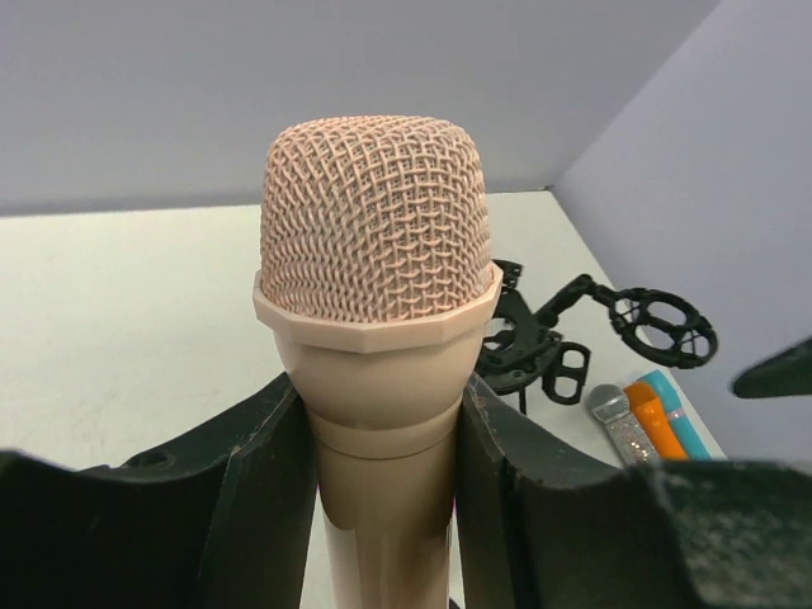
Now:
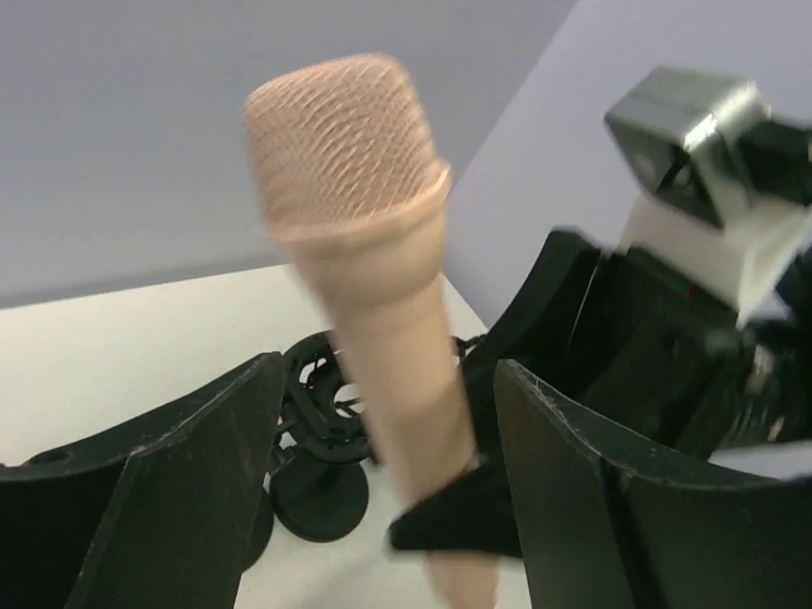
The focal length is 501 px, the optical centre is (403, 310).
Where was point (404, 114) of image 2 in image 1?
moved
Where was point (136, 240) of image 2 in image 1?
hidden
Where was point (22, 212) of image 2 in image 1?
[199, 117]
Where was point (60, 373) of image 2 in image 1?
[215, 275]
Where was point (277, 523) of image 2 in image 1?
hidden
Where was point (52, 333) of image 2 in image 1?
[210, 237]
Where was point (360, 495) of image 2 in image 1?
hidden
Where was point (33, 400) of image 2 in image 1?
[194, 295]
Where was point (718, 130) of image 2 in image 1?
out of view
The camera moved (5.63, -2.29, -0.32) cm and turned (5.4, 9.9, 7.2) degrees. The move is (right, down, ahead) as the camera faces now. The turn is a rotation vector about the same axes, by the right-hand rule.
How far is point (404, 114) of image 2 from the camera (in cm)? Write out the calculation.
Same point in image 1: it moved, so can't triangulate
Estimated depth ≈ 10.9 cm
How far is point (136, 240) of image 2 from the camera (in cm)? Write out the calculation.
Same point in image 1: hidden, so can't triangulate
Estimated depth ≈ 58.1 cm
